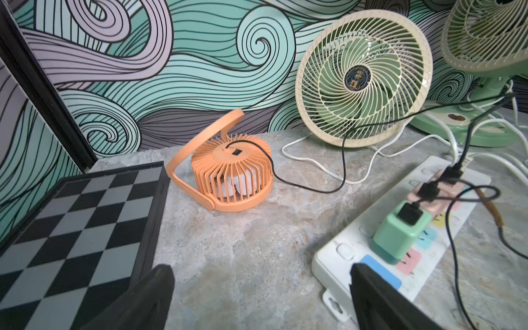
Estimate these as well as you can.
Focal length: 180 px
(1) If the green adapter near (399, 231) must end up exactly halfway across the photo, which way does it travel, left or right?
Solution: left
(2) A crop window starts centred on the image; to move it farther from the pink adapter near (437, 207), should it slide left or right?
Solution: left
